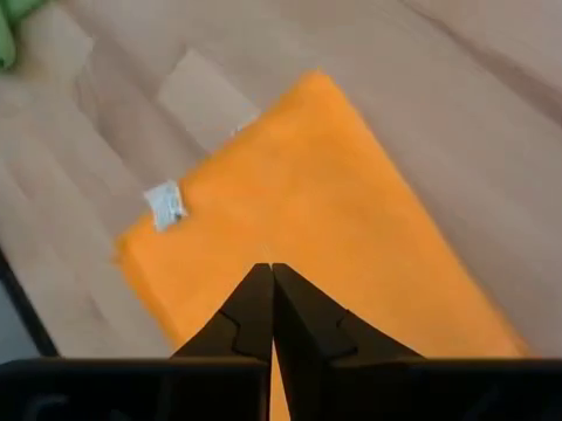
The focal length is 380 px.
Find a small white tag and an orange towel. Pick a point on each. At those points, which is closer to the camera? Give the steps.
Small white tag: at (163, 197), depth ≈ 21.5 cm
Orange towel: at (301, 199), depth ≈ 18.4 cm
Comparison: 18.4 < 21.5
Closer: orange towel
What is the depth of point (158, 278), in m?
0.213
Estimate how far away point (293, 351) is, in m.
0.080
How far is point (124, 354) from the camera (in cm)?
26.5
